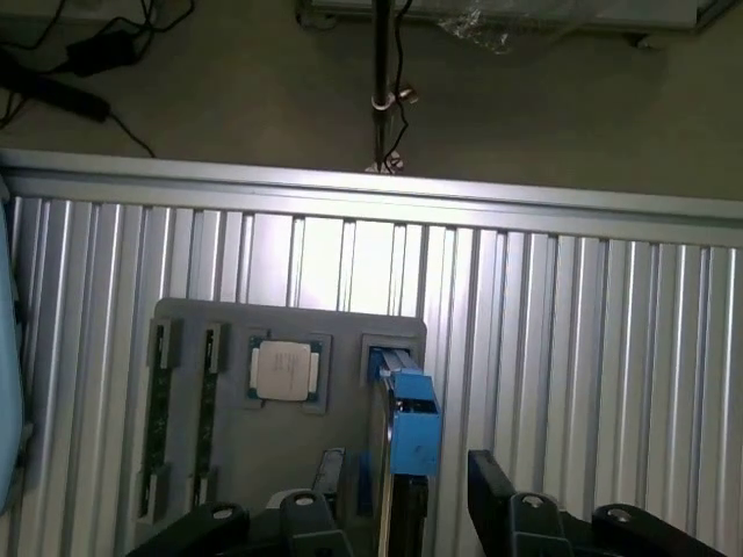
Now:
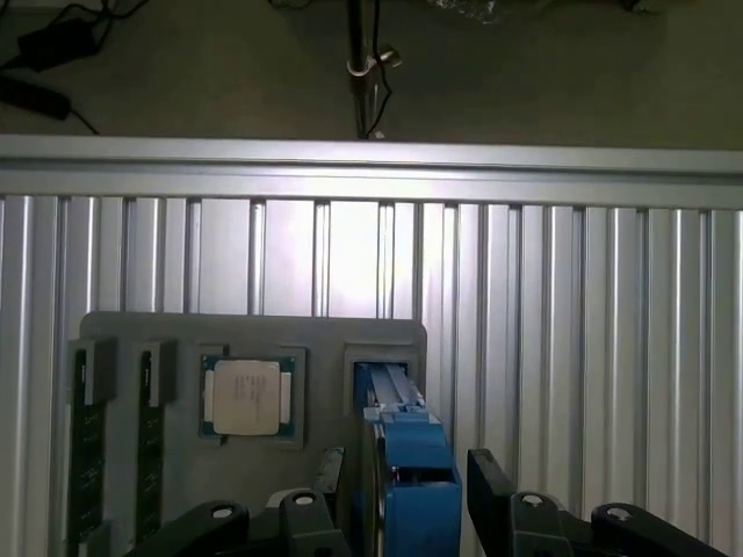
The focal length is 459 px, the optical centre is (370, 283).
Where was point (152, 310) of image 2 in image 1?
[211, 299]
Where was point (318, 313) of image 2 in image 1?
[342, 308]
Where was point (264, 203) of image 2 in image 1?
[303, 219]
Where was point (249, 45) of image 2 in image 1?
[277, 62]
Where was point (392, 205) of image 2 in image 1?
[405, 226]
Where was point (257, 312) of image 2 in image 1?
[293, 305]
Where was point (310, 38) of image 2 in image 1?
[334, 58]
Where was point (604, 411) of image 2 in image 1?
[565, 399]
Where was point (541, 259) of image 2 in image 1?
[521, 275]
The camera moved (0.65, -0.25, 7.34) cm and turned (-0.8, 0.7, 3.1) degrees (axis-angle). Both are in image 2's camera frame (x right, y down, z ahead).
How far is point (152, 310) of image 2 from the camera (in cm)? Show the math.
Same point in image 1: (211, 299)
Lens distortion: small
Without the rotation = (211, 299) rotated by (0.8, -0.7, -3.1) degrees = (206, 301)
Shift in x = 206 - 152 = 54 px
Pixels from centre = 206 - 370 = -164 px
Depth = (focal length · move right - pixels from centre · move ahead) / shift = (459 · 0.65 - (-164) · 7.34) / 54 = (298.35 - (-1203.76)) / 54 = 1502.11 / 54 = 27.8 cm
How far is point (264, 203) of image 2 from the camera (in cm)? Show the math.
Same point in image 1: (303, 219)
Lens distortion: small
Without the rotation = (303, 219) rotated by (0.8, -0.7, -3.1) degrees = (294, 216)
Shift in x = 294 - 264 = 30 px
Pixels from centre = 294 - 370 = -76 px
Depth = (focal length · move right - pixels from centre · move ahead) / shift = (459 · 0.65 - (-76) · 7.34) / 30 = (298.35 - (-557.84)) / 30 = 856.19 / 30 = 28.5 cm
